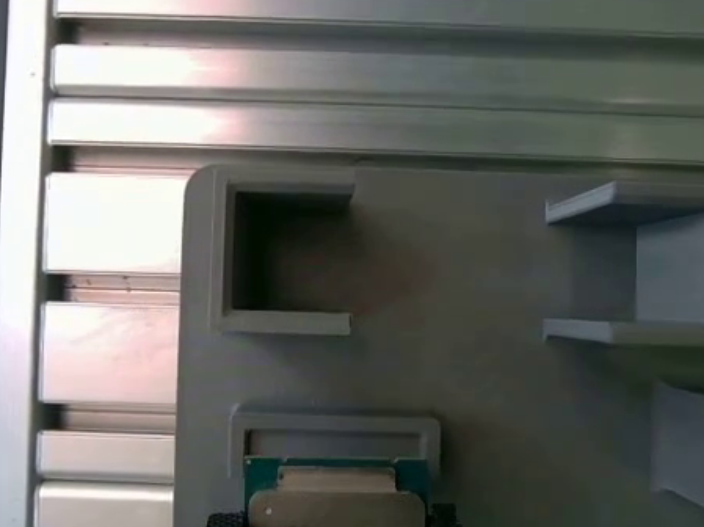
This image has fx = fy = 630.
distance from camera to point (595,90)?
about 20.2 centimetres

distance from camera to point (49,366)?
about 18.3 centimetres

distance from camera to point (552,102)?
about 20.0 centimetres

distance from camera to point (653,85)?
about 20.3 centimetres

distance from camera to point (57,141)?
about 18.7 centimetres

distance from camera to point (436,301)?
about 18.7 centimetres

